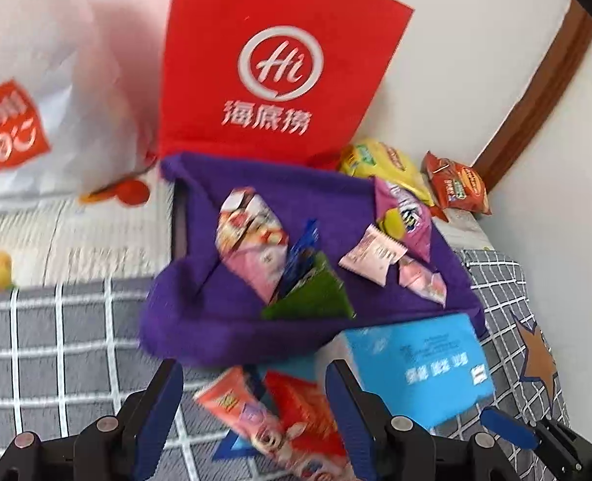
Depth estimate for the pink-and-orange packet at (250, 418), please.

0.167 metres

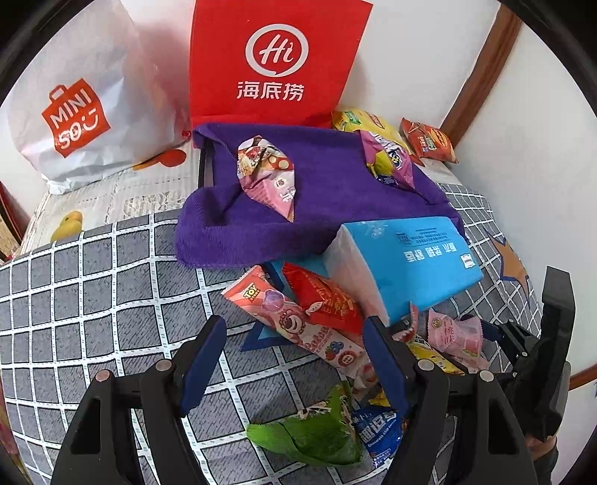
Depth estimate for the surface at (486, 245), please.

0.315 metres

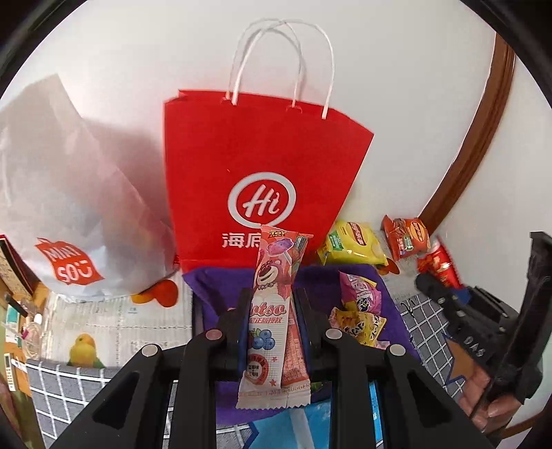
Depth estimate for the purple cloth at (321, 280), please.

0.367 metres

